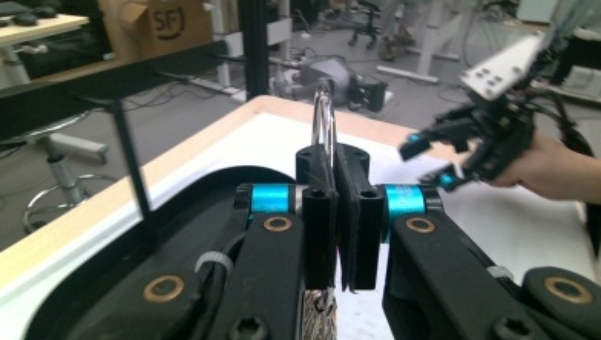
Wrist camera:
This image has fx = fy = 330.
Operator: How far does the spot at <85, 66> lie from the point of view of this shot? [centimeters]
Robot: 225 cm.
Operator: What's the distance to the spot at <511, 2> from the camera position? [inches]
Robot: 137 in.
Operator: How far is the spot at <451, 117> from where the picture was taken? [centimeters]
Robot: 39 cm.
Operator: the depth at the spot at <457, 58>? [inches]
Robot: 114 in.
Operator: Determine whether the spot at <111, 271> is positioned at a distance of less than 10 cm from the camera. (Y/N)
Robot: N.
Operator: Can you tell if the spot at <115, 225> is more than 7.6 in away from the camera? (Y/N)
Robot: Y.
